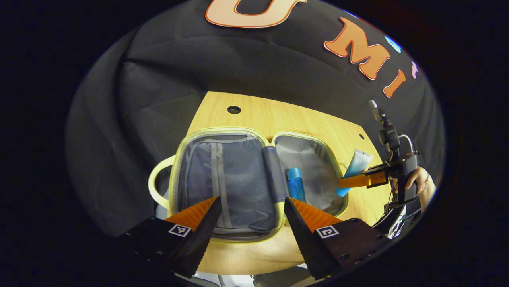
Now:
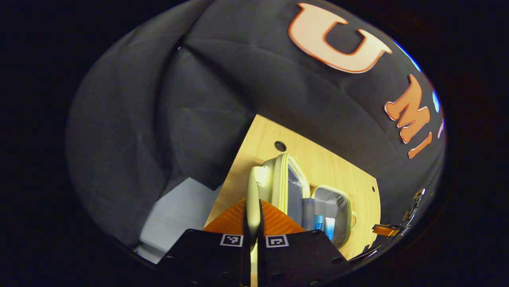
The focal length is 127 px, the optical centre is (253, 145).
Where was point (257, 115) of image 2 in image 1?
[208, 92]
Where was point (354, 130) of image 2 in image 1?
[307, 77]
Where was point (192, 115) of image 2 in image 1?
[152, 112]
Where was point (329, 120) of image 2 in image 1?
[274, 74]
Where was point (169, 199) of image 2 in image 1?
hidden
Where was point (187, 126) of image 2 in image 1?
[152, 124]
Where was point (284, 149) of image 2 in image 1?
[238, 111]
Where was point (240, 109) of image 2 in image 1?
[192, 91]
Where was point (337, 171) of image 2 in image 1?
[308, 123]
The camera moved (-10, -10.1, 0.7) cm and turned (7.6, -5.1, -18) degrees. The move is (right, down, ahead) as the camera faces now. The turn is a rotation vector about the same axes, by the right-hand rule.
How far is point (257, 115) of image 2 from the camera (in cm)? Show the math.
In image 1: (208, 92)
Lens distortion: too large to triangulate
Depth by eye ≈ 58.0 cm
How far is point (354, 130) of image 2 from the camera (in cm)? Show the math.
In image 1: (307, 77)
Lens distortion: too large to triangulate
Depth by eye ≈ 42.0 cm
